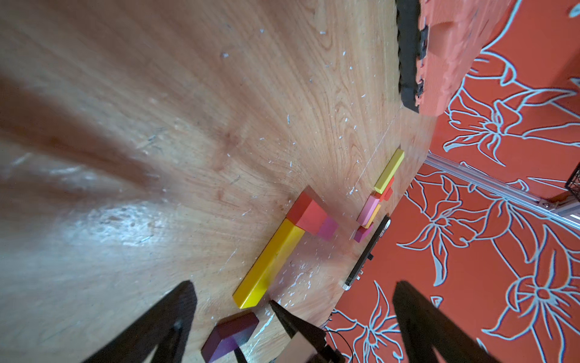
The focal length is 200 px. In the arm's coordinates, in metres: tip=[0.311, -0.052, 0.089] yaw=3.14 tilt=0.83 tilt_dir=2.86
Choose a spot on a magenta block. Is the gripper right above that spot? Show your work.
Magenta block: pixel (329, 227)
Spot straight below the gripper: (213, 208)
Gap right in the image ≈ 0.129 m
Gap up in the image ≈ -0.125 m
Image right, in the arm's axes = (cos(yaw), sin(yaw)) = (cos(3.14), sin(3.14)) = (-1.000, 0.002)
Image up, in the arm's axes = (-sin(yaw), cos(yaw)) = (-0.002, -1.000)
Move = gap right × image right + gap up × image up = 0.129 × (-1.000, 0.002) + (-0.125) × (-0.002, -1.000) = (-0.129, 0.125) m
Goal = tip + move = (0.311, -0.052) + (-0.129, 0.125) = (0.182, 0.073) m
Length of the move = √((-0.129)² + 0.125²) = 0.180 m
Lined up (within 0.02 m)? 0.180 ≥ 0.02, so no
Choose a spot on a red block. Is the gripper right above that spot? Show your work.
Red block: pixel (307, 214)
Spot straight below the gripper: (213, 208)
Gap right in the image ≈ 0.080 m
Gap up in the image ≈ -0.061 m
Image right, in the arm's axes = (cos(yaw), sin(yaw)) = (cos(3.14), sin(3.14)) = (-1.000, 0.002)
Image up, in the arm's axes = (-sin(yaw), cos(yaw)) = (-0.002, -1.000)
Move = gap right × image right + gap up × image up = 0.080 × (-1.000, 0.002) + (-0.061) × (-0.002, -1.000) = (-0.080, 0.061) m
Goal = tip + move = (0.311, -0.052) + (-0.080, 0.061) = (0.231, 0.009) m
Length of the move = √((-0.080)² + 0.061²) = 0.101 m
Lined up (within 0.02 m)? 0.101 ≥ 0.02, so no
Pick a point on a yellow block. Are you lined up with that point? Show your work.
Yellow block: pixel (269, 263)
Spot straight below the gripper: (213, 208)
Gap right in the image ≈ 0.029 m
Gap up in the image ≈ -0.090 m
Image right, in the arm's axes = (cos(yaw), sin(yaw)) = (cos(3.14), sin(3.14)) = (-1.000, 0.002)
Image up, in the arm's axes = (-sin(yaw), cos(yaw)) = (-0.002, -1.000)
Move = gap right × image right + gap up × image up = 0.029 × (-1.000, 0.002) + (-0.090) × (-0.002, -1.000) = (-0.029, 0.090) m
Goal = tip + move = (0.311, -0.052) + (-0.029, 0.090) = (0.282, 0.038) m
Length of the move = √((-0.029)² + 0.090²) = 0.095 m
Lined up (within 0.02 m)? 0.095 ≥ 0.02, so no
